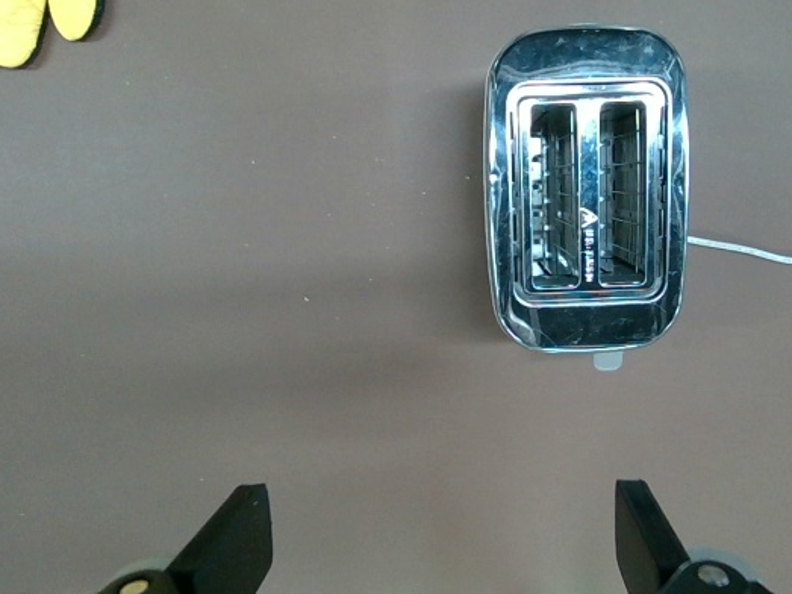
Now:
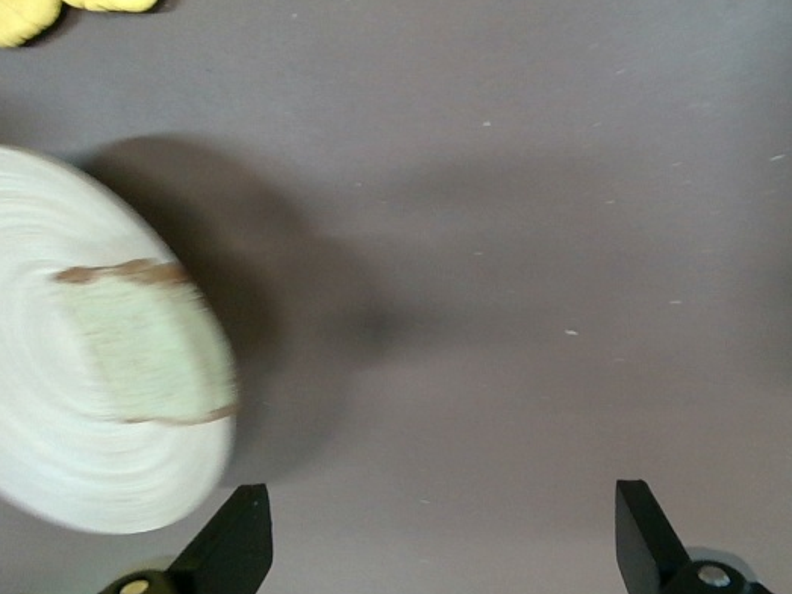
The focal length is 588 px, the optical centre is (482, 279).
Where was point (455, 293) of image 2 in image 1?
[229, 270]
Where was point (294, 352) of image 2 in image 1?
[108, 313]
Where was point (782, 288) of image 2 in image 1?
[431, 270]
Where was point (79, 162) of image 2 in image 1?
out of view
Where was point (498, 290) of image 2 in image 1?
[259, 268]
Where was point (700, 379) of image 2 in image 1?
[387, 329]
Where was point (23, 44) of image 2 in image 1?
out of view
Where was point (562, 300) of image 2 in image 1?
[300, 276]
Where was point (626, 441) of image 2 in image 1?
[343, 374]
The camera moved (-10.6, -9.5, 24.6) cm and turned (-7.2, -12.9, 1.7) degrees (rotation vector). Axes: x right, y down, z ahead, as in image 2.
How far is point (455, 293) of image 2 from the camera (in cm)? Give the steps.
Same point in image 1: (229, 270)
Lens distortion: small
With the camera's turn undone = (229, 270) rotated by (7.2, 12.9, -1.7) degrees = (372, 204)
Shift in y = 204 - 293 = -89 px
Pixels from centre = 204 - 279 = -75 px
Depth = (focal length * move down - pixels from centre * move ahead) / shift = (588 * (-9.5) - (-75) * 24.6) / (-89) = (-5586 - (-1845)) / (-89) = -3741 / (-89) = 42.0 cm
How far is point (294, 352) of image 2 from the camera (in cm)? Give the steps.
Same point in image 1: (108, 313)
Lens distortion: small
With the camera's turn undone = (108, 313) rotated by (7.2, 12.9, -1.7) degrees = (273, 247)
Shift in y = 247 - 352 = -105 px
Pixels from centre = 247 - 279 = -32 px
Depth = (focal length * move down - pixels from centre * move ahead) / shift = (588 * (-9.5) - (-32) * 24.6) / (-105) = (-5586 - (-787.2)) / (-105) = -4798.8 / (-105) = 45.7 cm
